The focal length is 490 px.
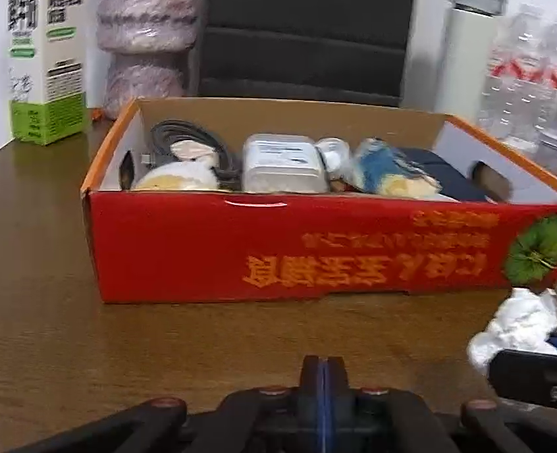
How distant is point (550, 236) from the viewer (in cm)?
29.8

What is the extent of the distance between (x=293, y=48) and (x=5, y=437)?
51.3 centimetres

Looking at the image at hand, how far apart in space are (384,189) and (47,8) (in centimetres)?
39.9

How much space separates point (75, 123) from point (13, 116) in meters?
0.08

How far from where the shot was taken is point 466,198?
37.9 centimetres

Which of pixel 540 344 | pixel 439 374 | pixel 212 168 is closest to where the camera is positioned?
pixel 540 344

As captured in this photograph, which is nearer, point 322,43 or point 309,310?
point 309,310

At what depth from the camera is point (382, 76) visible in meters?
0.58

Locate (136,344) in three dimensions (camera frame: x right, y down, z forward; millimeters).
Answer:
(-75, 61, 245)

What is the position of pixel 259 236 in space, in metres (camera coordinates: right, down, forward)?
(-0.010, 0.005, 0.262)

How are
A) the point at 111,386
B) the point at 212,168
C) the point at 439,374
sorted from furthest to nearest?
the point at 212,168 > the point at 439,374 > the point at 111,386

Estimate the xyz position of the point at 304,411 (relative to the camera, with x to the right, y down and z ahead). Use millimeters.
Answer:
(5, 40, 101)

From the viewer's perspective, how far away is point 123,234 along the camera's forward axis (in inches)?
9.78

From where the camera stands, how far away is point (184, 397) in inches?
8.53

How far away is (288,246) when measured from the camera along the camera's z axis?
0.879ft

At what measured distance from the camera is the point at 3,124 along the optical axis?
70.9 centimetres

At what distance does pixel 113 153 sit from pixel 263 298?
14.1 cm

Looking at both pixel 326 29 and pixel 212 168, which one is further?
pixel 326 29

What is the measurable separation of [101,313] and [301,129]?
0.28 metres

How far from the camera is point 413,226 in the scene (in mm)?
273

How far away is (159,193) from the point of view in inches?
9.60

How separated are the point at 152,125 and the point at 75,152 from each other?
0.12 meters

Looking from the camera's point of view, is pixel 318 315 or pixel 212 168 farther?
pixel 212 168
